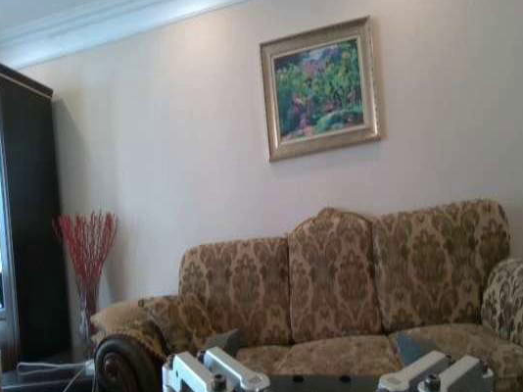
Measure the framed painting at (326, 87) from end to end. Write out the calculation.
Physical size ≈ 77.2 cm
Endpoints: (265, 93), (374, 84)
Size in pixels = sqrt((374 - 265)^2 + (93 - 84)^2) = 109 px
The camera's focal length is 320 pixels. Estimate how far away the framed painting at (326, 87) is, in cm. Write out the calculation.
Distance from the camera = focal length * physical size / size in pixels = 320 * 77.2 / 109 = 226.6 cm
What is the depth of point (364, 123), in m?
2.206
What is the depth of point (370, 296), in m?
1.850
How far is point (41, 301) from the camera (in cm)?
234.0
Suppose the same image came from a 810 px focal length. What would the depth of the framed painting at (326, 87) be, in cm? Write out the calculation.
Distance from the camera = focal length * physical size / size in pixels = 810 * 77.2 / 109 = 573.7 cm
